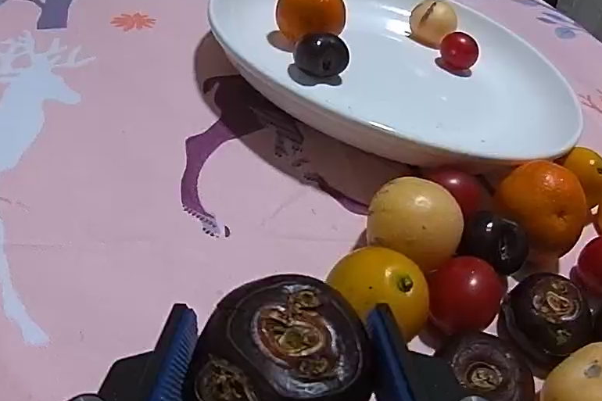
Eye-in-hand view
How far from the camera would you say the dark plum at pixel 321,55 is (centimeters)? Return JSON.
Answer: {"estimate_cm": 26.7}
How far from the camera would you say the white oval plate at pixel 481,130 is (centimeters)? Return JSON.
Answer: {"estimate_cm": 27.6}
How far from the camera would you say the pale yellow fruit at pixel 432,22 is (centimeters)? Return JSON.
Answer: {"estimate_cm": 34.6}
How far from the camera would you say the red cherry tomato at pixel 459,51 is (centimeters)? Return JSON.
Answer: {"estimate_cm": 32.1}
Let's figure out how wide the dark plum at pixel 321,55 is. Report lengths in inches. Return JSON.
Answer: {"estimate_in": 1.3}
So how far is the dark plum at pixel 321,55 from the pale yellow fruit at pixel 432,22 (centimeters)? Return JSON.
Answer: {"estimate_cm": 13.6}
